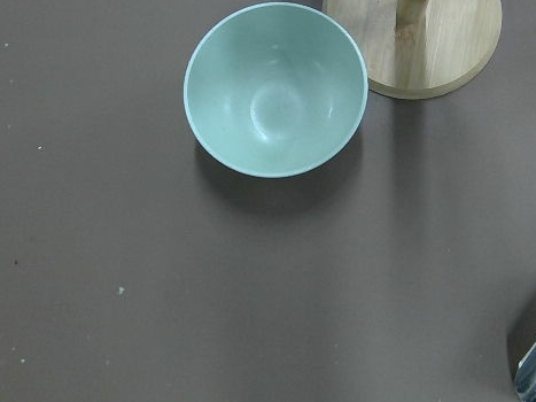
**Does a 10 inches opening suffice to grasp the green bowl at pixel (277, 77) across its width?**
yes

